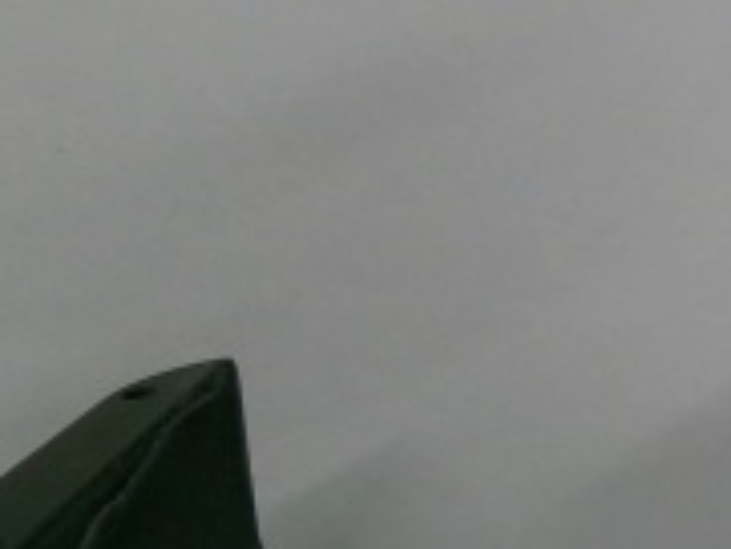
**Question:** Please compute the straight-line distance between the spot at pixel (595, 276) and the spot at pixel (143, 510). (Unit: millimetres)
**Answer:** 85 mm.

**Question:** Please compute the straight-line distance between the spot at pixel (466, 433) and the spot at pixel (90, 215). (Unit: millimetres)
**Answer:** 70 mm.

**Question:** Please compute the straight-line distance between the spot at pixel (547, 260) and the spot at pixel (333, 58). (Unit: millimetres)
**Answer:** 55 mm.

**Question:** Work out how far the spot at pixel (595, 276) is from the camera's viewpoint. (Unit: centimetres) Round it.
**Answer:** 14 cm.

